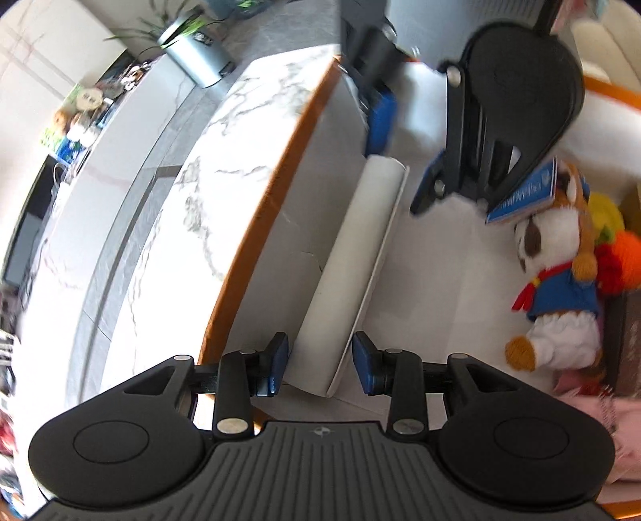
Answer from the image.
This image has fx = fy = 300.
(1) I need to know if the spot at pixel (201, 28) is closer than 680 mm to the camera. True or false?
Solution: False.
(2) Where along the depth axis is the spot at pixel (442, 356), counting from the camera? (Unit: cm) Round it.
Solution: About 18 cm.
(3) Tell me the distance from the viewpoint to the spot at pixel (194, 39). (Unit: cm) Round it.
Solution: About 113 cm.
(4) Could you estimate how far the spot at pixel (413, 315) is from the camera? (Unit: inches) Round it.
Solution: About 8 in.
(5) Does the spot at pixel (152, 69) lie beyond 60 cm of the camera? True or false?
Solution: True.
